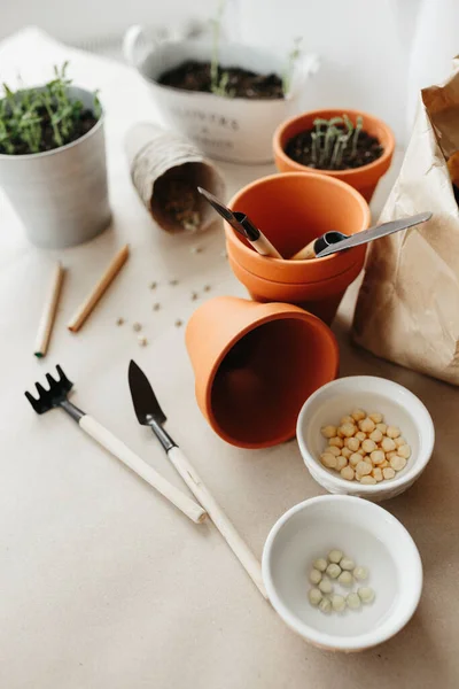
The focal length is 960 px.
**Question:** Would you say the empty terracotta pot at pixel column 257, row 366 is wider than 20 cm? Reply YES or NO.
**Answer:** NO

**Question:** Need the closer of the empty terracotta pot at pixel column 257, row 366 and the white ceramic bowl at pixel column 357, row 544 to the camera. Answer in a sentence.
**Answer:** That would be the white ceramic bowl.

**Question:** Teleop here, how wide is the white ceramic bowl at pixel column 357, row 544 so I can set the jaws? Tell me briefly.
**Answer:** 9.1 cm

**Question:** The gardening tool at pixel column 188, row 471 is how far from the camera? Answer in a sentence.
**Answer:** The camera is 58.8 cm from the gardening tool at pixel column 188, row 471.

